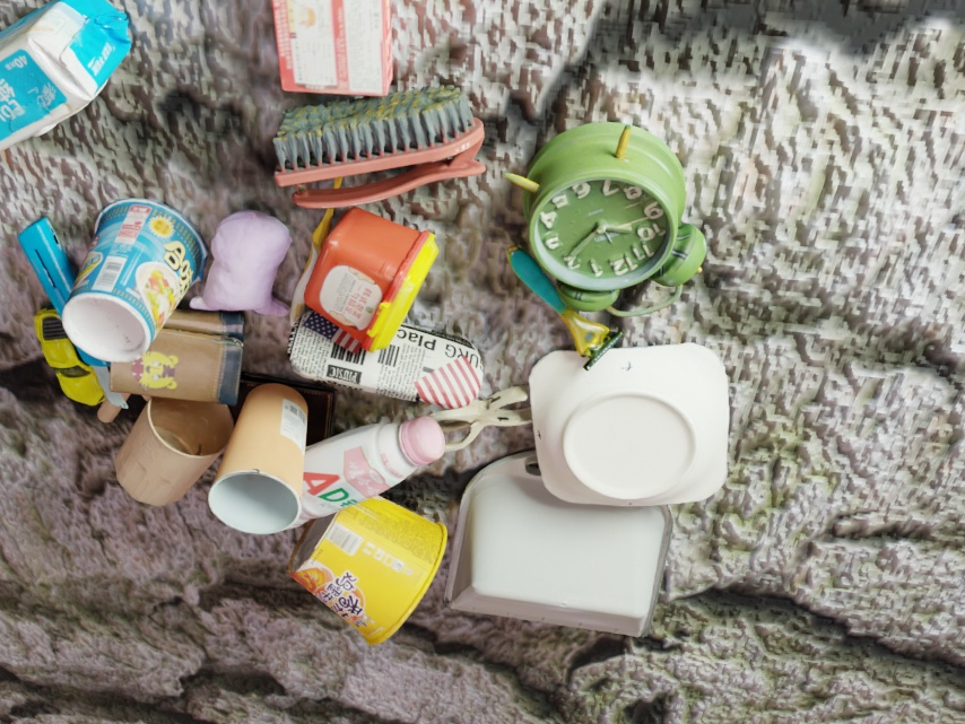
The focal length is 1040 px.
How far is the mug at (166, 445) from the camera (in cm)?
98.3
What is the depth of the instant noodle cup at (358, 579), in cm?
101.9
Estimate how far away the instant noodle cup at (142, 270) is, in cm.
82.9
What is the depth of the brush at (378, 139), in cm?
72.6
